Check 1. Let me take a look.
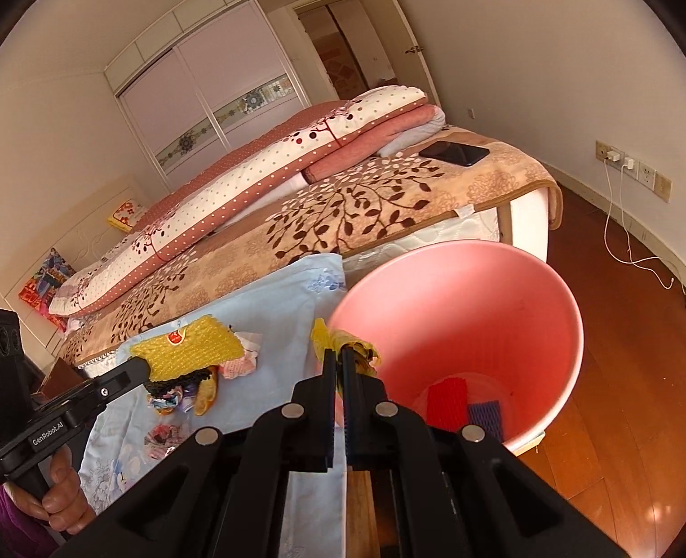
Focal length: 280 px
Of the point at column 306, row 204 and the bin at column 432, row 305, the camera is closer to the bin at column 432, row 305.
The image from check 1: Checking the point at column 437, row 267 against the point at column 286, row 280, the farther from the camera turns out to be the point at column 286, row 280.
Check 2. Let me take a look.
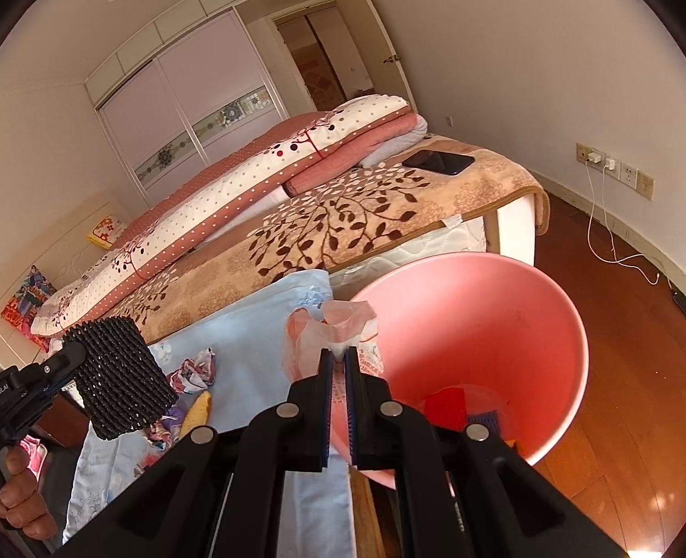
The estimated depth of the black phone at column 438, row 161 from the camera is forty-nine centimetres.
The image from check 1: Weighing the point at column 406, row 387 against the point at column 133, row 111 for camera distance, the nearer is the point at column 406, row 387.
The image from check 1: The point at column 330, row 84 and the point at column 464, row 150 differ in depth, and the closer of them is the point at column 464, row 150.
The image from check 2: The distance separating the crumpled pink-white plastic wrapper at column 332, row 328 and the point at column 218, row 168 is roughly one hundred sixty-seven centimetres.
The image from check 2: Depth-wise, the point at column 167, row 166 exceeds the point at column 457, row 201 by one hundred eighty-one centimetres.
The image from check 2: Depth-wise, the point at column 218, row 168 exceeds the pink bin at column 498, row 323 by one hundred nineteen centimetres.
